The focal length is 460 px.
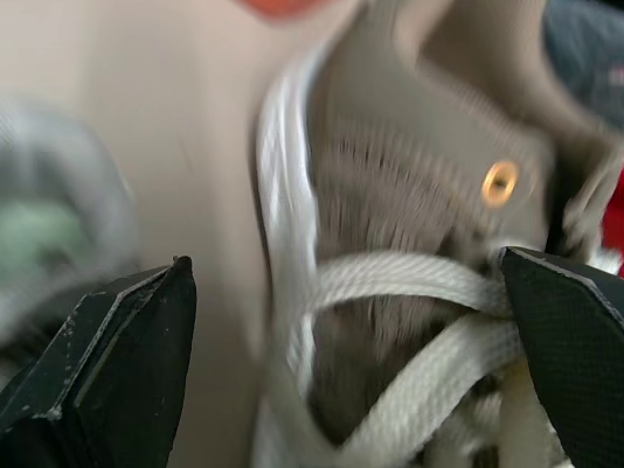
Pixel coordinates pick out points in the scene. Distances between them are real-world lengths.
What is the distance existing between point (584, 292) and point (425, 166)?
4.4 centimetres

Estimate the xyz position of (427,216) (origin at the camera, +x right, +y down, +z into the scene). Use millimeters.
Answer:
(26, -4, 104)

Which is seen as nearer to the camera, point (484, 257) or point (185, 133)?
point (484, 257)

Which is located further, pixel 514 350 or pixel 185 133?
pixel 185 133

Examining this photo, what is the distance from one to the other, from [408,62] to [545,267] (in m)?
0.059

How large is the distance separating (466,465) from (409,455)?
0.018m

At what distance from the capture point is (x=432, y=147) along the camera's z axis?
105mm

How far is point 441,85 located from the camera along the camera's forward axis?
0.111 m

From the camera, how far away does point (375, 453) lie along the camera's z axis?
0.271 feet

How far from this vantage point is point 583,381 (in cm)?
7.3

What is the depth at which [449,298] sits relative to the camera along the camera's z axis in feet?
0.313

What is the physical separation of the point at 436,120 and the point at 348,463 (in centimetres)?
7.6

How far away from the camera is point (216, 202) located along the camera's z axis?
0.451ft

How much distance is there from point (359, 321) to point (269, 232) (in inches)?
1.69

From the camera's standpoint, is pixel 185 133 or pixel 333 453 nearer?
pixel 333 453

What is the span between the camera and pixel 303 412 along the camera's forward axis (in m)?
0.097

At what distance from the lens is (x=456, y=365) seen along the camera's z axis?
0.090m

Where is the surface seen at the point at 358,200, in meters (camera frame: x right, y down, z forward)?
(0.011, -0.008, 0.111)

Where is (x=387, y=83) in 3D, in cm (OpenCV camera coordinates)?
(1.8, -3.7, 11.2)

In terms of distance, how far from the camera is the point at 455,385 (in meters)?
0.088
